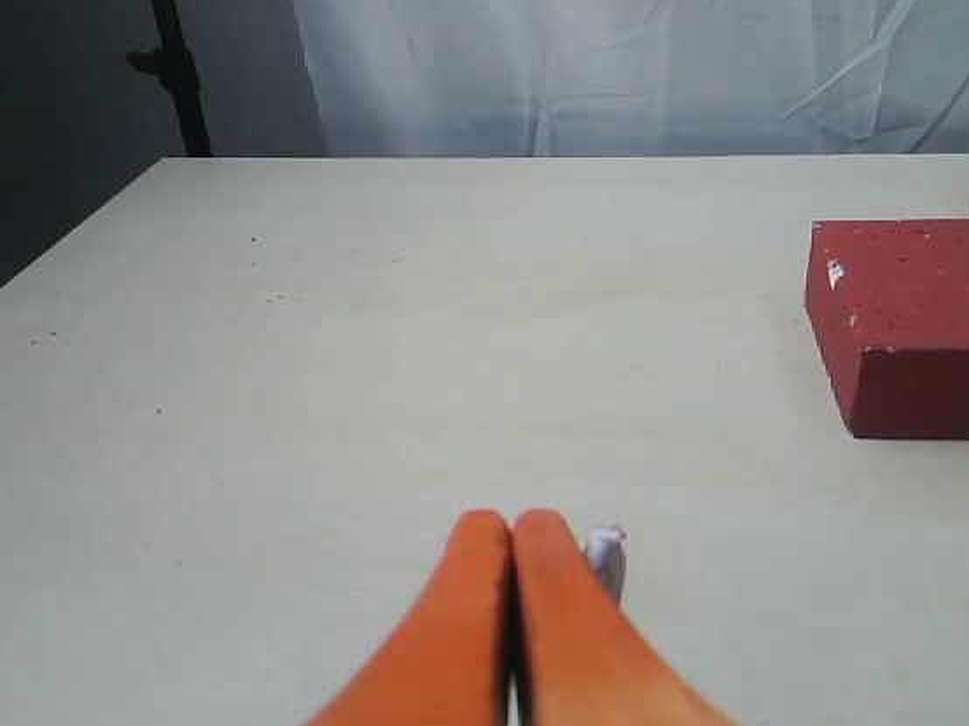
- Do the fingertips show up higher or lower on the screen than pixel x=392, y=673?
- higher
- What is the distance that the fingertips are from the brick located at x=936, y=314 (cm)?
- 32.3 cm
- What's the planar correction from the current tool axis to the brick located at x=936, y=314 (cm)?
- right: 18.8 cm; down: 4.7 cm
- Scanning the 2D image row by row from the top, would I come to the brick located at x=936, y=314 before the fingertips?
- yes
